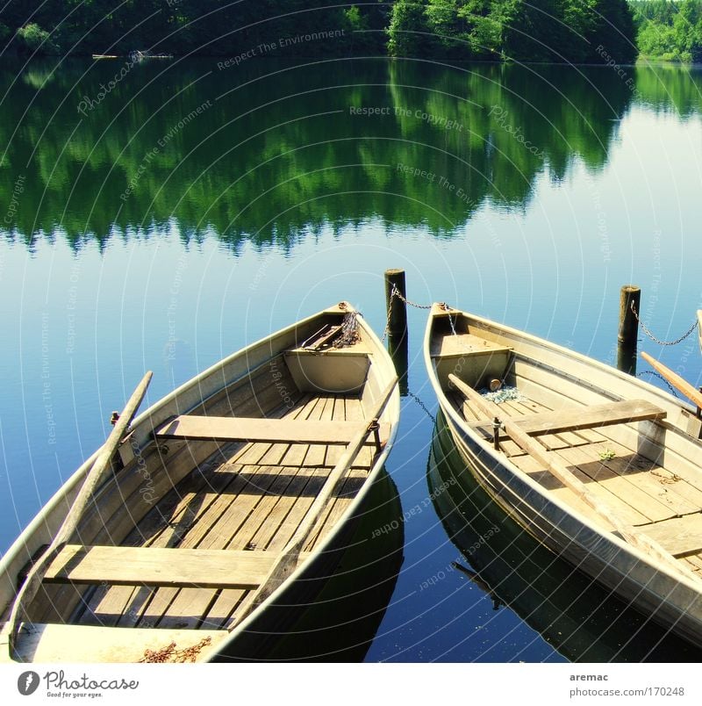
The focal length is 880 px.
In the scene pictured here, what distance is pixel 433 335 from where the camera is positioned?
1428 cm

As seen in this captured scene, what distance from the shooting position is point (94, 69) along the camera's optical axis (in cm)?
6294

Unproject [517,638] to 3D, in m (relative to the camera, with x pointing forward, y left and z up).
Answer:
(9.01, -1.70, -2.92)

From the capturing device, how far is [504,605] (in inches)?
376

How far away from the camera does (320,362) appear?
13.3 meters

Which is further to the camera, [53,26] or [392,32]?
[53,26]

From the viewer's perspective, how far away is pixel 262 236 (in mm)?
24422

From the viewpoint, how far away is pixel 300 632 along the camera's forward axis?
8453 mm

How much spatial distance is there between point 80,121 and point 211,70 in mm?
22417

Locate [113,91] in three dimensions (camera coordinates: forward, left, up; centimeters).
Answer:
(5288, 1424, 1567)

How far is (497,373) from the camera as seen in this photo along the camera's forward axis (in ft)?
44.6

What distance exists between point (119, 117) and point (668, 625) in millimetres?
41001

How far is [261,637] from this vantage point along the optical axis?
715 cm

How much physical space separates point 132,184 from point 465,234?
40.3 ft

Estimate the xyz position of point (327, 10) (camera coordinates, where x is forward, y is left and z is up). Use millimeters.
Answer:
(62656, 1654, 24367)

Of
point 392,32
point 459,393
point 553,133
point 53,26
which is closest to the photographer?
point 459,393

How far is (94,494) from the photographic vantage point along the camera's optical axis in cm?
886

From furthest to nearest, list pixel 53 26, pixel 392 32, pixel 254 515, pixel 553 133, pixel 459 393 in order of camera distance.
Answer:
pixel 53 26
pixel 392 32
pixel 553 133
pixel 459 393
pixel 254 515

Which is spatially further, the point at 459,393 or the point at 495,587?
the point at 459,393

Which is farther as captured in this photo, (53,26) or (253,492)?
(53,26)

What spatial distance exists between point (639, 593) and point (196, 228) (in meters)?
19.0

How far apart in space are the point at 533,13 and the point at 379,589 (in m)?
63.3

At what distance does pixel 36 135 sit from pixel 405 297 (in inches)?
1035
